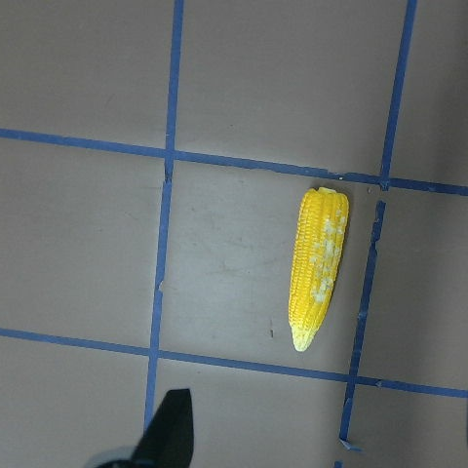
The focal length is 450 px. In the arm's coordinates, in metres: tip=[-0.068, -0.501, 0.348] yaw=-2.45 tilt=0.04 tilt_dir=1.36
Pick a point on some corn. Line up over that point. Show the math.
Corn: pixel (324, 210)
Spot straight below the gripper: (314, 250)
Offset right in the picture ≈ 0.010 m
Offset up in the picture ≈ 0.042 m
Picture right, in the arm's axes = (cos(yaw), sin(yaw)) = (cos(-2.45), sin(-2.45)) = (-0.770, -0.638)
Picture up, in the arm's axes = (-sin(yaw), cos(yaw)) = (0.638, -0.770)
Move = offset right × picture right + offset up × picture up = 0.010 × (-0.770, -0.638) + 0.042 × (0.638, -0.770) = (0.019, -0.039) m
New position = tip + move = (-0.068, -0.501) + (0.019, -0.039) = (-0.049, -0.540) m
Length of the move = √(0.019² + (-0.039)²) = 0.043 m
Lined up already (within 0.02 m)? 0.043 ≥ 0.02, so no
